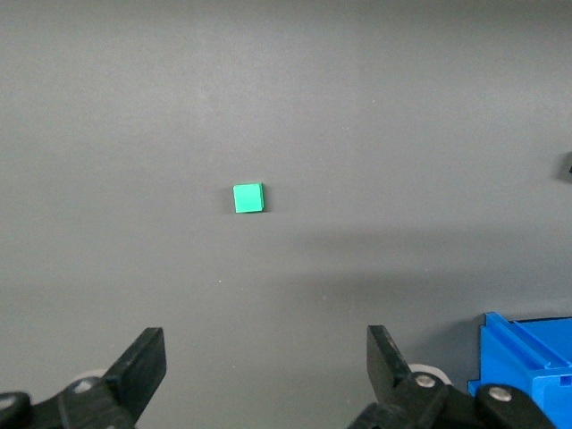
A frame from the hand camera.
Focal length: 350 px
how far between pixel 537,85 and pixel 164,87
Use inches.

About 20.0 in, straight-line.

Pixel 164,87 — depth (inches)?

It's 18.5 in away.

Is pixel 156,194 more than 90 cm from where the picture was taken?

Nope.

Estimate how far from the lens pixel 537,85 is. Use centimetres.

I'd estimate 46.5 cm.

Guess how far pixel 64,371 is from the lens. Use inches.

The camera is 21.6 in from pixel 64,371.

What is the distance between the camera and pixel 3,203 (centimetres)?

I'd estimate 50.1 cm.

